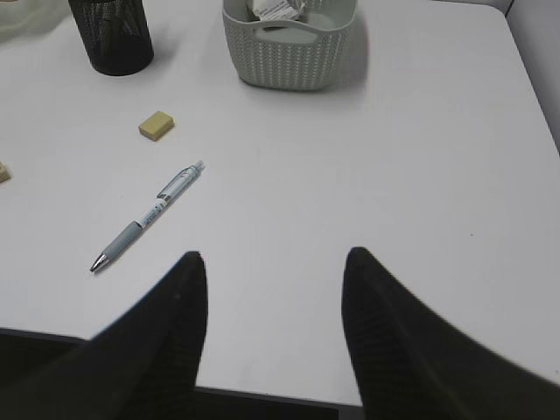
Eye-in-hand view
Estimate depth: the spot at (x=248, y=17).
57.3 cm.

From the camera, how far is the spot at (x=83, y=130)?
46.4 cm.

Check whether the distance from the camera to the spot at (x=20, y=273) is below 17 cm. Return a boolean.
False

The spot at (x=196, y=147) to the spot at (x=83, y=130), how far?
12.4 cm.

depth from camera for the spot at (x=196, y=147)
45.6 cm.

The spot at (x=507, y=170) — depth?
45.1 cm.

